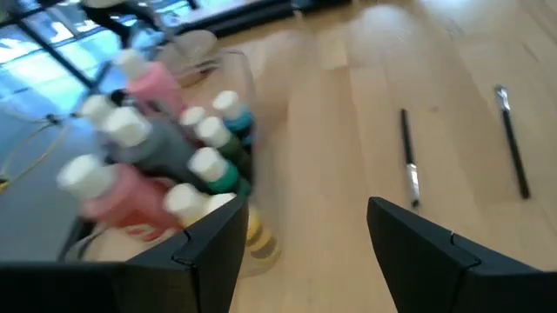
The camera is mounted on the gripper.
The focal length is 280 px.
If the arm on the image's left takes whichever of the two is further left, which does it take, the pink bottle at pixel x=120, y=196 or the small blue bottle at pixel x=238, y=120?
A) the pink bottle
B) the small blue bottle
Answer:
A
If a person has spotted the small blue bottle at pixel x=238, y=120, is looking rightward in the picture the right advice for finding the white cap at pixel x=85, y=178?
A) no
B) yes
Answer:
A
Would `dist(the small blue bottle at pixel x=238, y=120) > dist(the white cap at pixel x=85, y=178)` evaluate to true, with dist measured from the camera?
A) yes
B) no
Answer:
A
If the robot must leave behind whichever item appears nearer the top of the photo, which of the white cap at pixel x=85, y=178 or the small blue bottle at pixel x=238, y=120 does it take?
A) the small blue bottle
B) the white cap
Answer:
B
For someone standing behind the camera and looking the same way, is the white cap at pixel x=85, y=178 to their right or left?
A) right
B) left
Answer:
B
